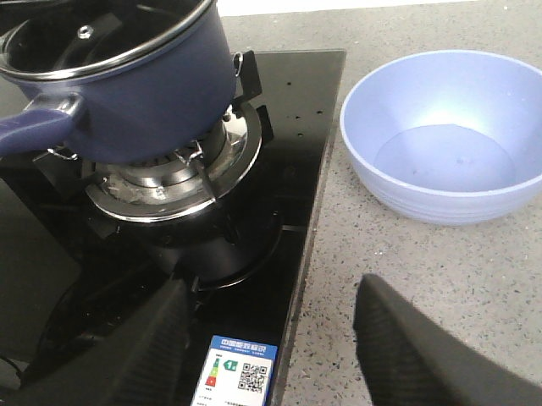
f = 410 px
Operator: If the pot @ 127,80 were shoved to the left across the picture, would it head toward the edge or the middle?
Robot: The edge
Operator: Where should a robot be, left or right of the light blue bowl @ 441,126, to pull it away from the side edge of the picture it's nearest?
Robot: Left
